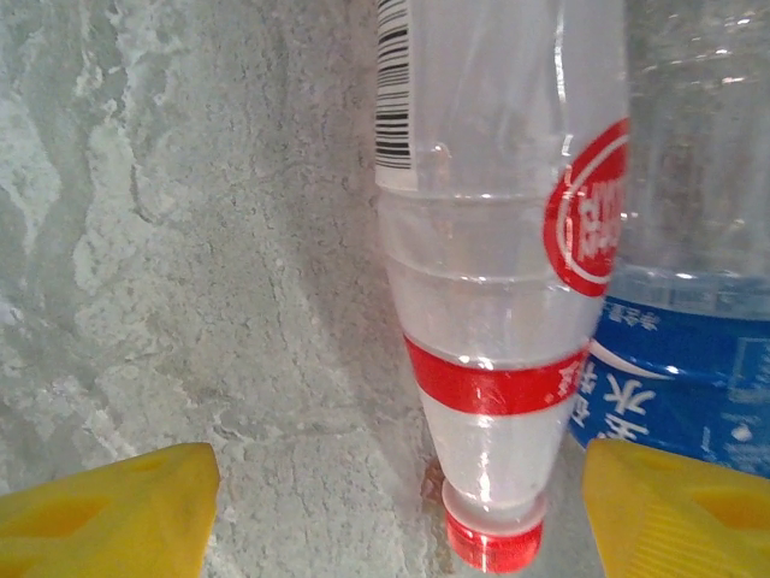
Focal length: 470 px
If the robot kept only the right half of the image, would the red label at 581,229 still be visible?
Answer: Yes.
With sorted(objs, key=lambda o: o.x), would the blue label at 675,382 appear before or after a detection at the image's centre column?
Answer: After.
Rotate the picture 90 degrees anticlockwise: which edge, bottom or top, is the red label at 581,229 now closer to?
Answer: Top.
